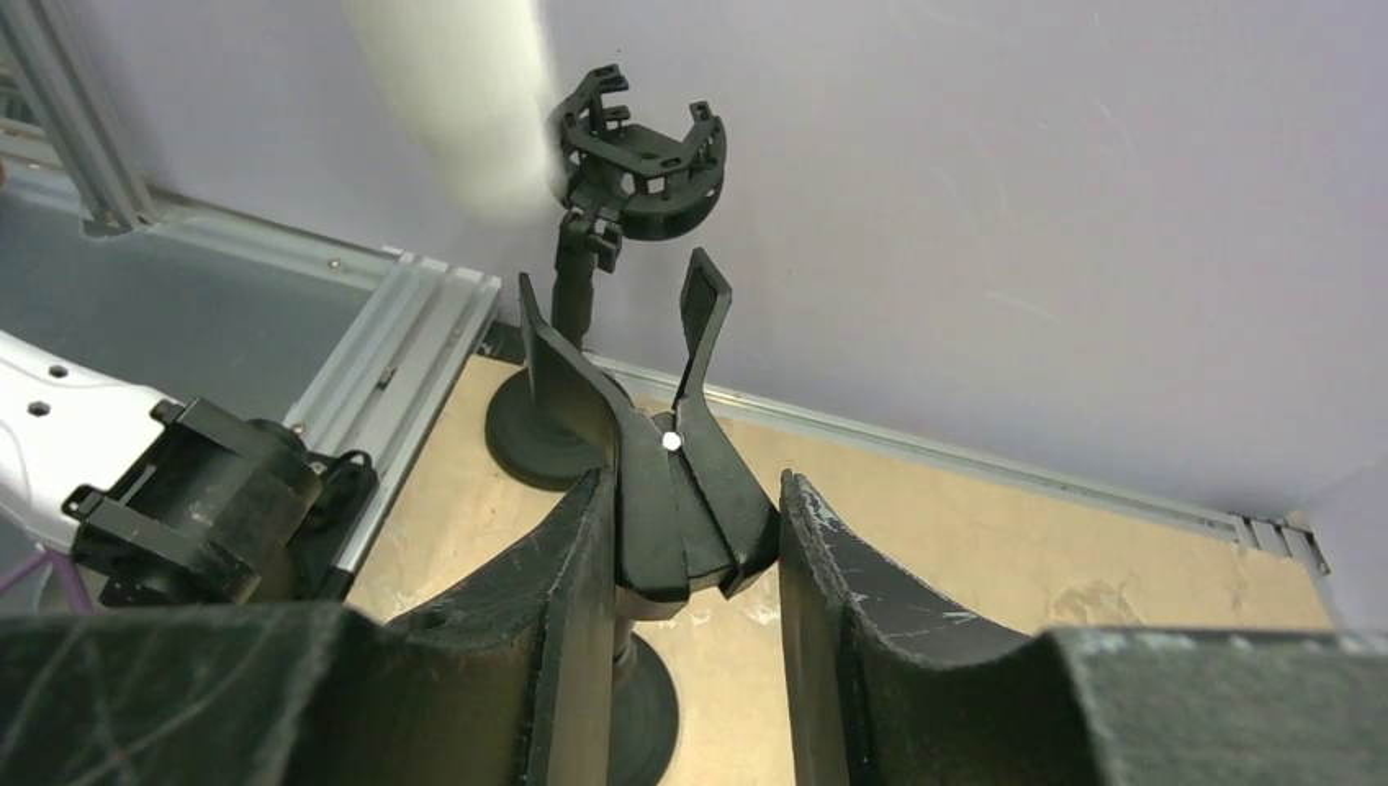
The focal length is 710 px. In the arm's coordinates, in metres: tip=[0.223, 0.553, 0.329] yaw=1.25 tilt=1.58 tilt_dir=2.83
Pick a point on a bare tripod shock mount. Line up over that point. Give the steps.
Bare tripod shock mount: pixel (639, 189)
Where the gripper would land: (698, 528)
Error right in the image ≈ -0.019 m
Error up in the image ≈ 0.273 m
Image right, in the arm's axes = (cos(yaw), sin(yaw)) = (cos(1.25), sin(1.25)) = (0.315, 0.949)
Image up, in the arm's axes = (-sin(yaw), cos(yaw)) = (-0.949, 0.315)
Move = error right × image right + error up × image up = -0.019 × (0.315, 0.949) + 0.273 × (-0.949, 0.315) = (-0.265, 0.068) m
Target = tip + move = (0.223, 0.553) + (-0.265, 0.068) = (-0.042, 0.621) m
Length of the move = √((-0.265)² + 0.068²) = 0.274 m
Lined up before the move (within 0.02 m)? 0.274 ≥ 0.02, so no
